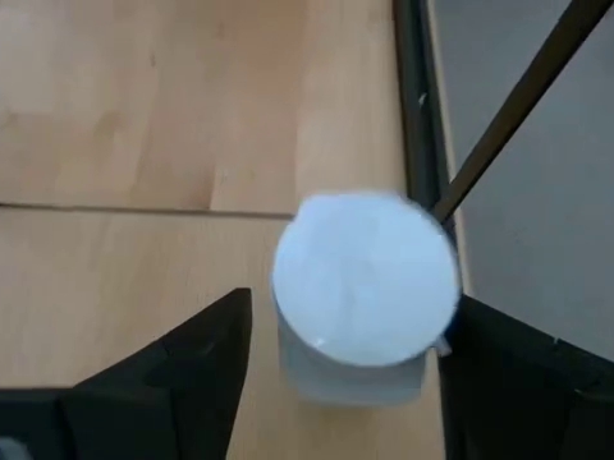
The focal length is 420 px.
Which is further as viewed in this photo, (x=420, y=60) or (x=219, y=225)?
(x=420, y=60)

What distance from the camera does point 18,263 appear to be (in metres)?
0.171

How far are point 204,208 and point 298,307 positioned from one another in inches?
6.51

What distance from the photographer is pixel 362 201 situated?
91mm

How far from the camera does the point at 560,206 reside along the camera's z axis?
115.5 centimetres

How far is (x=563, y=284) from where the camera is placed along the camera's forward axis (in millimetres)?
1060

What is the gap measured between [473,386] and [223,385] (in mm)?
50

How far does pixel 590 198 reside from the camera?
1165 mm

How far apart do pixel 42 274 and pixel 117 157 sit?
100 millimetres

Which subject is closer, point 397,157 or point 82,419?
point 82,419

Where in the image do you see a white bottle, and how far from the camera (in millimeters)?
(365,294), 81 millimeters

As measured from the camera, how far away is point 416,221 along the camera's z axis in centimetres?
8.9

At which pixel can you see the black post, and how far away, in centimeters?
(528, 95), 10.5 centimeters

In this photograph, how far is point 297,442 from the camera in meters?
0.144

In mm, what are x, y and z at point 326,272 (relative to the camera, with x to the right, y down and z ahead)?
(4, 9, 83)

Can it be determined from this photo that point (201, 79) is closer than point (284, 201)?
No

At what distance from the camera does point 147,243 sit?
6.90 inches

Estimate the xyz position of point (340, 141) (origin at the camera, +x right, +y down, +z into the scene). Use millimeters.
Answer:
(20, -54, 253)

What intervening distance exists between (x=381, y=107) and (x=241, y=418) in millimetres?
200
